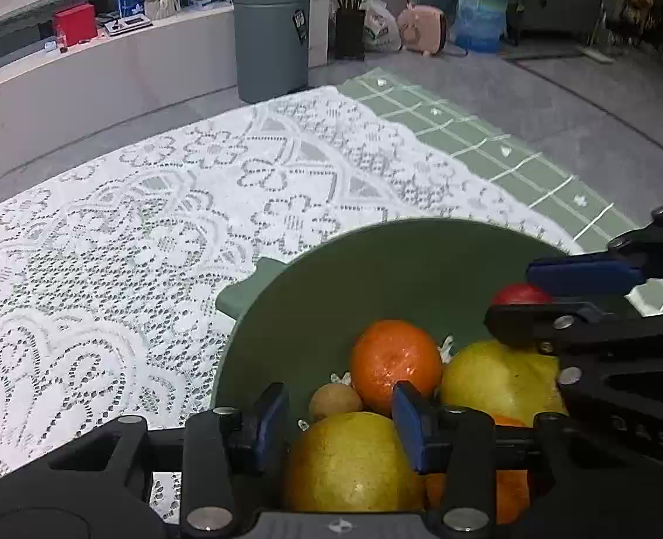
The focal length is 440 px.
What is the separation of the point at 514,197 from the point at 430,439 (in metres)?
0.32

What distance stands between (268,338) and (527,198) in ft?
0.97

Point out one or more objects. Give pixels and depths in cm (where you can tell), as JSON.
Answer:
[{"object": "lace tablecloth", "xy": [74, 261]}, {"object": "small brown fruit", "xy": [333, 401], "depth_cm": 19.8}, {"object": "green bowl", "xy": [278, 319], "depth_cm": 18.0}]

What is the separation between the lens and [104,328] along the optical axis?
254mm

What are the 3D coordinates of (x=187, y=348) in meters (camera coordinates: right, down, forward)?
(-0.086, 0.046, 0.247)

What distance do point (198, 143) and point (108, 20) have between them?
1323 millimetres

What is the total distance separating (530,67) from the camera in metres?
1.93

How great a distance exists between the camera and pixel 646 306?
282mm

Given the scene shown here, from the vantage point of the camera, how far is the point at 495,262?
212 millimetres

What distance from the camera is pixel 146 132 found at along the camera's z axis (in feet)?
4.20

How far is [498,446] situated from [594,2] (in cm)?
356.8

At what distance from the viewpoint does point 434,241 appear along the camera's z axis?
211 mm

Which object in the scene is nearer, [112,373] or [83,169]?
[112,373]

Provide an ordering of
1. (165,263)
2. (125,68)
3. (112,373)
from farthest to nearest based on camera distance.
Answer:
(125,68)
(165,263)
(112,373)

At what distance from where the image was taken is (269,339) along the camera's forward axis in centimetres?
17.6

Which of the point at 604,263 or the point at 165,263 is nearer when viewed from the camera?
the point at 604,263

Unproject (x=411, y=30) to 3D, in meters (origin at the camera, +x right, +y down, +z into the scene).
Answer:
(0.370, -1.130, 1.811)

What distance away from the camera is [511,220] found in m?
0.34
